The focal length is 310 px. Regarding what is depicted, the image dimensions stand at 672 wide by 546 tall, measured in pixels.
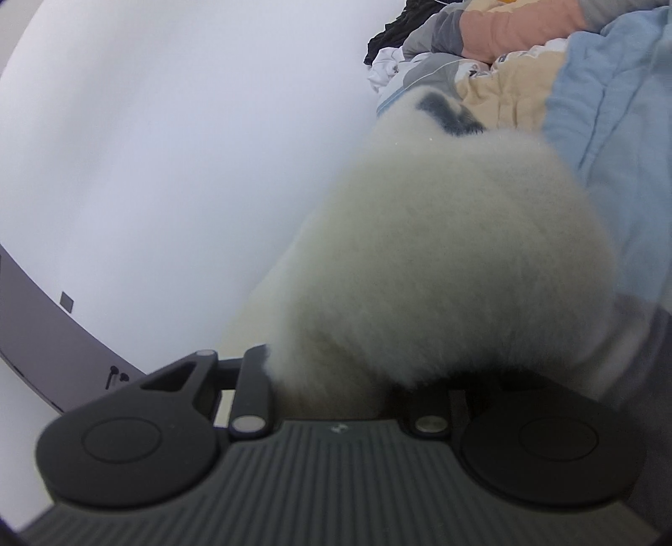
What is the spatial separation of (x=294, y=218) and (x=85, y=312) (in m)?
1.162

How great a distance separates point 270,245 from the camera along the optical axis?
3.780ft

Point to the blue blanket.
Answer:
(608, 125)

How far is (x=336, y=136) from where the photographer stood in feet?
3.444

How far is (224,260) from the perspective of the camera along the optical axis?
115.1 cm

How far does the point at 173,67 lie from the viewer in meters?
0.886

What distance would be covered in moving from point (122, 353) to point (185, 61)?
53.09 inches

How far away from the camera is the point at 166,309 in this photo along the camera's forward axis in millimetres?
1190

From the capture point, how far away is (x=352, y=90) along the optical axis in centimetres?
99.9

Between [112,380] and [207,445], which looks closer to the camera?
[207,445]

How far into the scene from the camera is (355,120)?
103.7cm

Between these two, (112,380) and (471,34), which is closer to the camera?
(471,34)

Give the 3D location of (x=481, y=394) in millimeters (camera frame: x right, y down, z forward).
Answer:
(35, 33, 70)

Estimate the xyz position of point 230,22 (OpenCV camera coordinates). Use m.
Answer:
(-0.412, -0.895, 0.856)

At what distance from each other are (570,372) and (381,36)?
1112 mm

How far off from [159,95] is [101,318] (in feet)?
3.427

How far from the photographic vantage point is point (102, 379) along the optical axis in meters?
1.284
